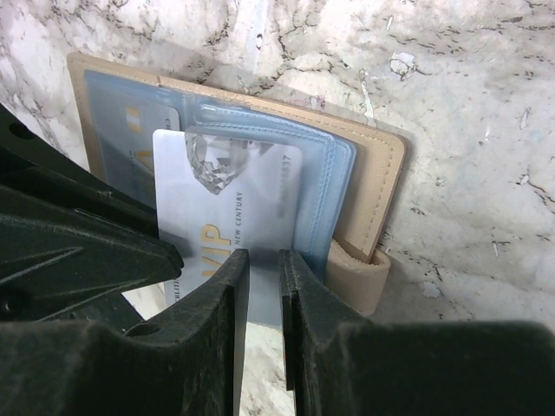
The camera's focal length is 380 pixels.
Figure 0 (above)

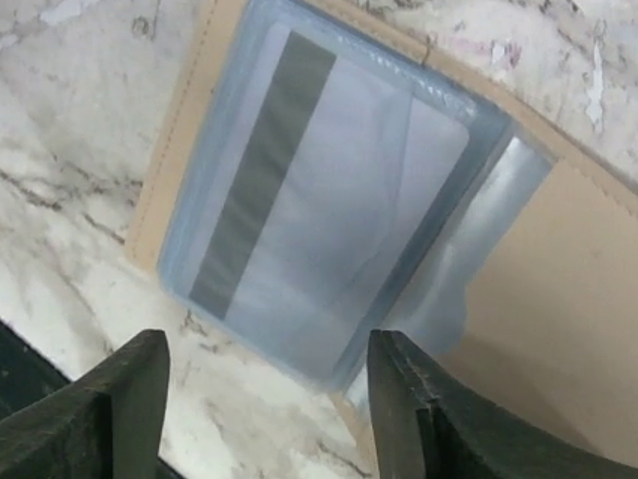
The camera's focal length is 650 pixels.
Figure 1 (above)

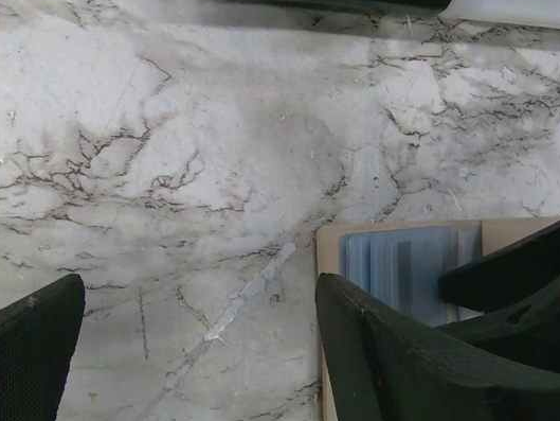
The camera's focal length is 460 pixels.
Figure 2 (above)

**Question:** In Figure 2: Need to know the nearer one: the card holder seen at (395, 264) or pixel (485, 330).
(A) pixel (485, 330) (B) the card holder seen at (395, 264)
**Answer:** A

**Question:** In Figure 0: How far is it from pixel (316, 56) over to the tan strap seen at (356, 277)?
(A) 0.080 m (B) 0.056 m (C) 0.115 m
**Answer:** A

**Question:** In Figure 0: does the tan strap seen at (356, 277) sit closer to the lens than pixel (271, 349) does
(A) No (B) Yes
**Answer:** B

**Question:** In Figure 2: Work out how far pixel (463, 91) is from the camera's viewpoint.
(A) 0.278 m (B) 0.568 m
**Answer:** A

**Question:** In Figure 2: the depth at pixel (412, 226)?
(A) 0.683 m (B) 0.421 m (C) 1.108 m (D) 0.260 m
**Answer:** D

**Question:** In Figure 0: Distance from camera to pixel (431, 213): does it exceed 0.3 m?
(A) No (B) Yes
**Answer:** A

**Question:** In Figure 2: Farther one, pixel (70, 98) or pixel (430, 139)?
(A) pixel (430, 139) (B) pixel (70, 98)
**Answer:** A

